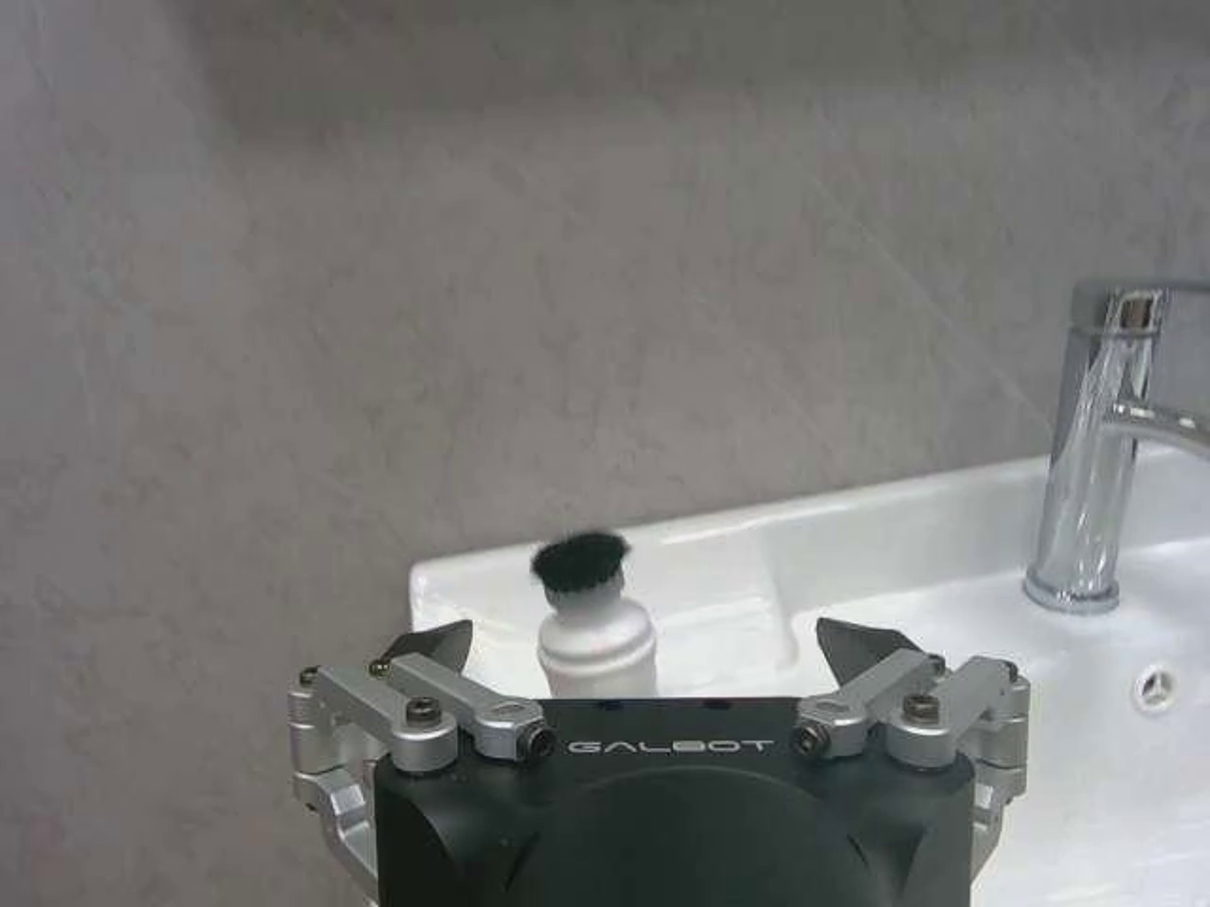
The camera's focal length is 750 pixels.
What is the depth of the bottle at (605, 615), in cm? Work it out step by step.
Physical span ≈ 3.4 cm
Edge pixels: (545, 619), (646, 613)
Span in the image = √((646 − 545)² + (619 − 613)²) = 101 px
Distance from the camera = focal length × physical span / span in the image = 750 × 3.4 / 101 = 25.2 cm
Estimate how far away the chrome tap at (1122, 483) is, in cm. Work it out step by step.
Physical span ≈ 19.3 cm
Edge pixels: (1101, 611), (1157, 280)
Span in the image = √((1157 − 1101)² + (611 − 280)²) = 336 px
Distance from the camera = focal length × physical span / span in the image = 750 × 19.3 / 336 = 43.1 cm
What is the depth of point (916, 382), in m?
0.477
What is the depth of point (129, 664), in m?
0.446
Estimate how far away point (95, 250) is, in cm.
38.6
